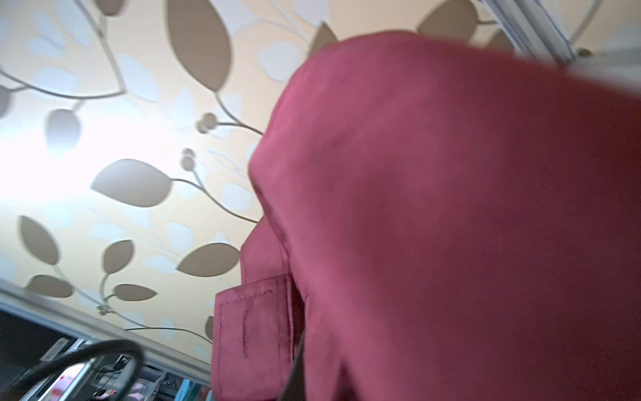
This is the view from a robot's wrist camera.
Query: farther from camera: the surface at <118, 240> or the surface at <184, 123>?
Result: The surface at <118, 240>
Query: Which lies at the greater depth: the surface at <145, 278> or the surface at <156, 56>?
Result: The surface at <145, 278>
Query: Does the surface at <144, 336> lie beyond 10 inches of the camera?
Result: Yes
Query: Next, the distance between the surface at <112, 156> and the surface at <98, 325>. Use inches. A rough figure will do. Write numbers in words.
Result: Eighteen inches
